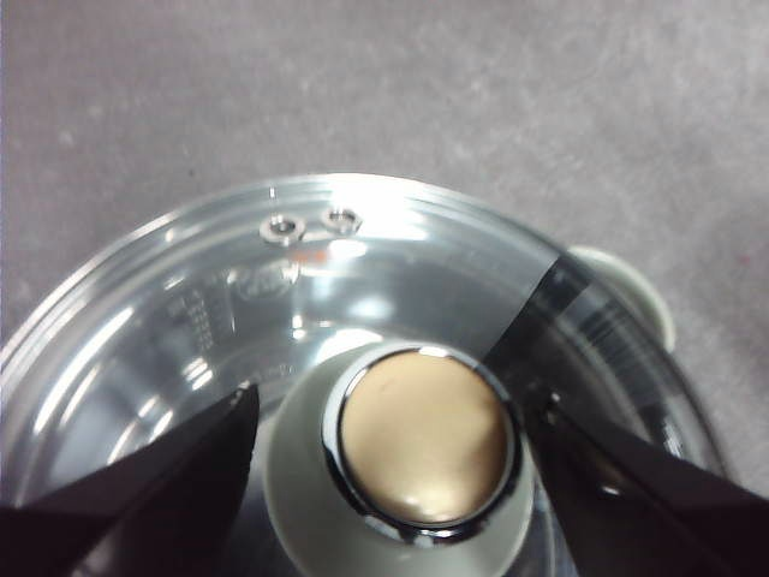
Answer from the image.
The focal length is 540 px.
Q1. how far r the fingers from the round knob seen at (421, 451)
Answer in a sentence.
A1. The gap from the gripper tips to the round knob seen at (421, 451) is around 1.8 cm.

